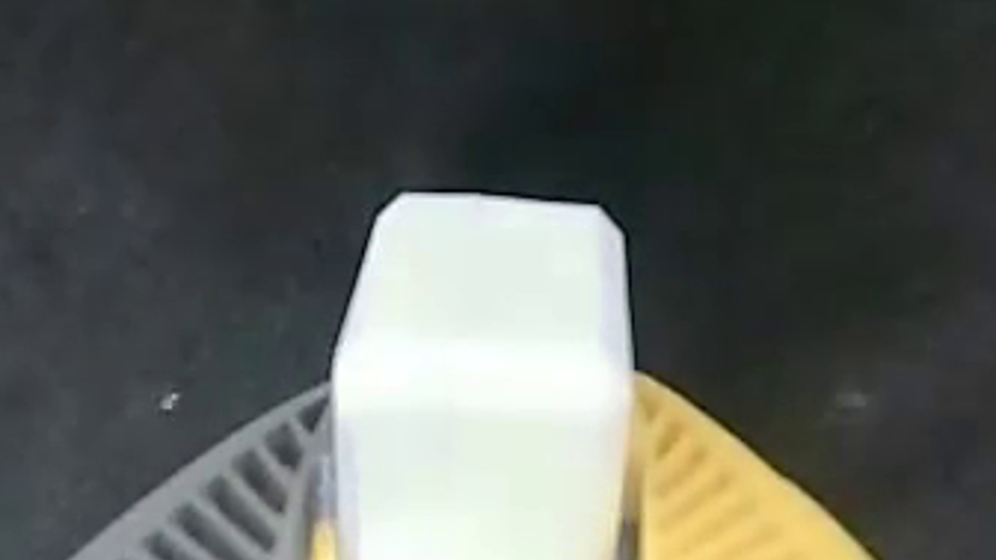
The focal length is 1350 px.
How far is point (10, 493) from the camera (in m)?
0.145
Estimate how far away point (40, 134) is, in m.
0.129
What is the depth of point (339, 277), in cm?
13.4
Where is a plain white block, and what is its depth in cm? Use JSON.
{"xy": [484, 552], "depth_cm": 10.6}
